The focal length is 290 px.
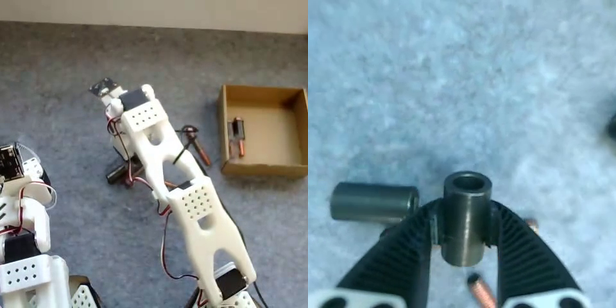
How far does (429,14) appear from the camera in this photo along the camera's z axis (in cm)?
10.3

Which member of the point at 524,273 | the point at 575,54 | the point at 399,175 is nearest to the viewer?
the point at 524,273

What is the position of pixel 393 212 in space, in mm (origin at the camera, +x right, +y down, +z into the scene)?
(-29, 25, 126)

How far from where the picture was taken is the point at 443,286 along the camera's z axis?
162 mm

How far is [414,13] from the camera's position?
0.10m

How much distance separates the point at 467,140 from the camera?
123 mm

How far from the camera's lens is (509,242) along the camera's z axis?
0.10m

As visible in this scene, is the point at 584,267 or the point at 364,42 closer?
the point at 364,42

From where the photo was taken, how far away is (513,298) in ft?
0.24

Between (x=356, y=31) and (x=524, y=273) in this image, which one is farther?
(x=356, y=31)

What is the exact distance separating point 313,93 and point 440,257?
0.10 m

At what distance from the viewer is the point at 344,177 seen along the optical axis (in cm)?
13.6

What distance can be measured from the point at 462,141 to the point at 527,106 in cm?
3.1

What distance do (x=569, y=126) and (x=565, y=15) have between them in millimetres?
42

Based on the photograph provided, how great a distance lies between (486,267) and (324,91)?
11.5 centimetres

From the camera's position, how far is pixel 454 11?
102 millimetres

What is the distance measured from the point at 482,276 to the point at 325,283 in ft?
0.29

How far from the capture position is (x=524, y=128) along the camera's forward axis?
0.391ft

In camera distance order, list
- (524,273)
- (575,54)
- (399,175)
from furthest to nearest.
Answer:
1. (399,175)
2. (575,54)
3. (524,273)

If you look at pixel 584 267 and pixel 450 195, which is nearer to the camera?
pixel 450 195

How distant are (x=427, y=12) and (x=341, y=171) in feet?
0.26

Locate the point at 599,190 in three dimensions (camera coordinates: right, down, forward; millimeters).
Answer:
(63, 17, 129)

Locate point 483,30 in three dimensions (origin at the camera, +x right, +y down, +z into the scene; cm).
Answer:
(0.8, -4.4, 10.4)
